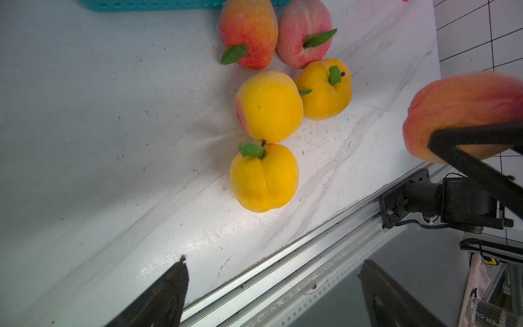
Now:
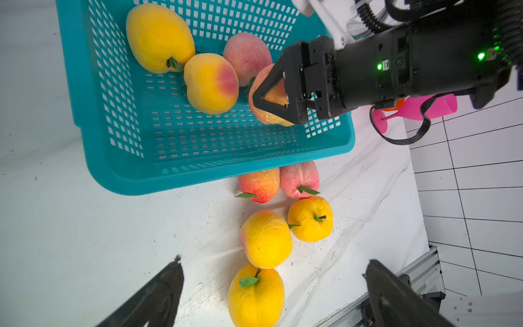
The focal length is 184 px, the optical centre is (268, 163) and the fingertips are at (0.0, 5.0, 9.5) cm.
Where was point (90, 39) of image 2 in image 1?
out of view
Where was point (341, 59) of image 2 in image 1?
out of view
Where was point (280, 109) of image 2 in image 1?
out of view
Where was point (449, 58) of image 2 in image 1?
out of view
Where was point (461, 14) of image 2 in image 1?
out of view
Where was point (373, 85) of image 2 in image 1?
out of view
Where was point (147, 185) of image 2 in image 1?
out of view
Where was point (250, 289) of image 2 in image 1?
[254, 160]
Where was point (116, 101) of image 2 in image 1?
out of view
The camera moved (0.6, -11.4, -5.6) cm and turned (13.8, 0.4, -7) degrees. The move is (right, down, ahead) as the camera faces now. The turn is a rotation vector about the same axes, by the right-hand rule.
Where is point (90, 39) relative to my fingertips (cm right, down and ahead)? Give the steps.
Match in image 1: out of view, so can't triangulate
Depth ~ 16.7 cm
Right of the camera ~ -16.3 cm
Down from the camera ~ -10.6 cm
From the fingertips = (right, down, depth) - fingertips = (-16.3, -10.6, 16.7) - (0.0, 5.0, 9.5) = (-16.3, -15.6, 7.2) cm
Would the fingertips close on that exact spot? no
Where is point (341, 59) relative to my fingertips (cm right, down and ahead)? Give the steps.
Match in image 1: out of view, so can't triangulate
Depth ~ 16.6 cm
Right of the camera ~ 6.6 cm
Down from the camera ~ -8.8 cm
From the fingertips = (right, down, depth) - fingertips = (6.6, -8.8, 16.6) - (0.0, 5.0, 9.5) = (6.6, -13.8, 7.1) cm
Would the fingertips close on that exact spot? no
